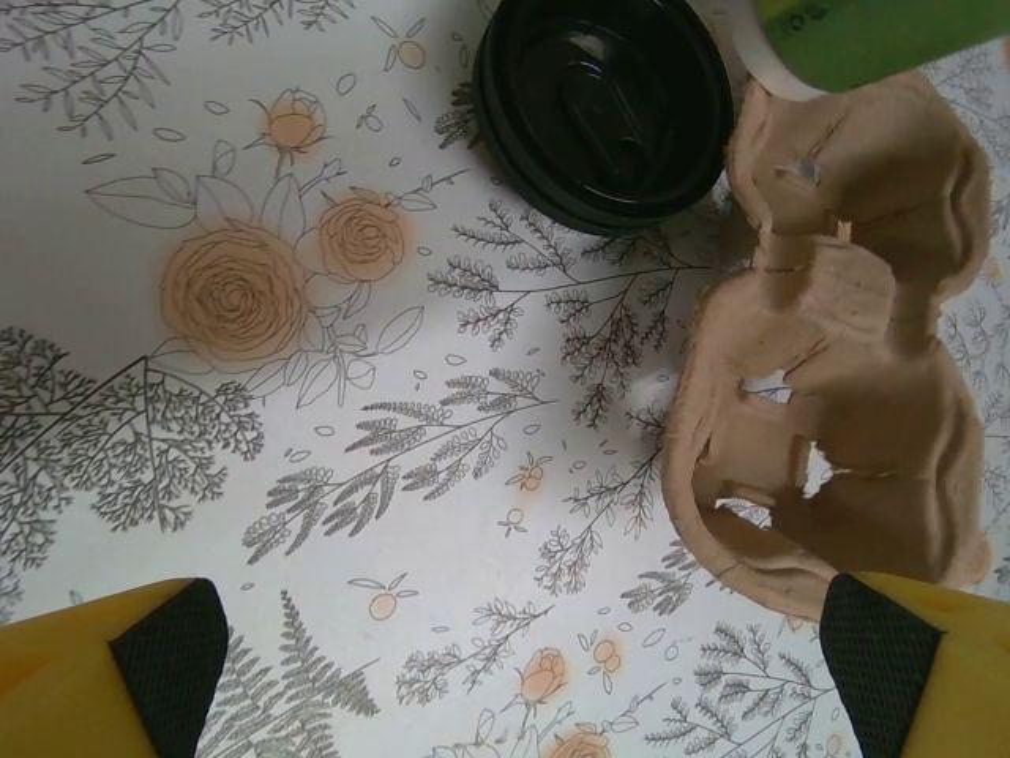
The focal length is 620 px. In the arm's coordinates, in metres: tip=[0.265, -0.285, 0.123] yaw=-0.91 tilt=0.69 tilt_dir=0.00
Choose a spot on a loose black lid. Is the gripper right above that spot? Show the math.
Loose black lid: at (605, 103)
Spot straight below the gripper: (362, 515)
Offset right in the image ≈ 0.078 m
Offset up in the image ≈ 0.138 m
Image right, in the arm's axes = (cos(yaw), sin(yaw)) = (cos(-0.91), sin(-0.91)) = (0.614, -0.790)
Image up, in the arm's axes = (-sin(yaw), cos(yaw)) = (0.790, 0.614)
Move = offset right × image right + offset up × image up = 0.078 × (0.614, -0.790) + 0.138 × (0.790, 0.614) = (0.157, 0.023) m
Target = tip + move = (0.265, -0.285) + (0.157, 0.023) = (0.422, -0.262) m
Distance to move = √(0.157² + 0.023²) = 0.159 m
Lined up (within 0.02 m)? 0.159 ≥ 0.02, so no
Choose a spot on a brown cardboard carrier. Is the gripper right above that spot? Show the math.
Brown cardboard carrier: at (837, 348)
Spot straight below the gripper: (362, 515)
Offset right in the image ≈ 0.151 m
Offset up in the image ≈ 0.052 m
Image right, in the arm's axes = (cos(yaw), sin(yaw)) = (cos(-0.91), sin(-0.91)) = (0.614, -0.790)
Image up, in the arm's axes = (-sin(yaw), cos(yaw)) = (0.790, 0.614)
Move = offset right × image right + offset up × image up = 0.151 × (0.614, -0.790) + 0.052 × (0.790, 0.614) = (0.134, -0.087) m
Target = tip + move = (0.265, -0.285) + (0.134, -0.087) = (0.399, -0.372) m
Distance to move = √(0.134² + (-0.087)²) = 0.160 m
Lined up (within 0.02 m)? 0.160 ≥ 0.02, so no
